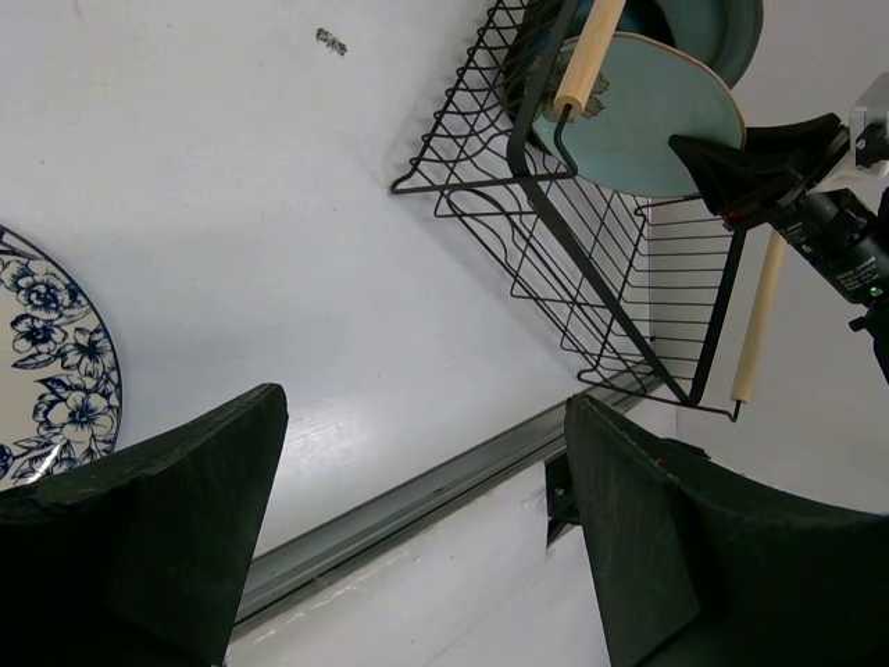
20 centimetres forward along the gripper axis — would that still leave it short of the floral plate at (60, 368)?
No.
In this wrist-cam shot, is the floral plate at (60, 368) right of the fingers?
No.
